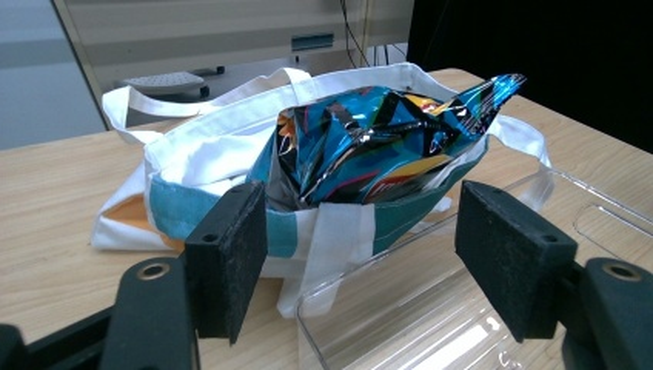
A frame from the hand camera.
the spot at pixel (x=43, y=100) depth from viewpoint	115.3 cm
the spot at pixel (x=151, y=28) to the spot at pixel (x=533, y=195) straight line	137.5 cm
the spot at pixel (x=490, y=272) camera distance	8.5 cm
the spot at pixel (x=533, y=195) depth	29.2 cm
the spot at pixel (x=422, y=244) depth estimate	31.3 cm
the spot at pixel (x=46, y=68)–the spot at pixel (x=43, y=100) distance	11.5 cm
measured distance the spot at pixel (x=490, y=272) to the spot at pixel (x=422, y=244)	23.6 cm
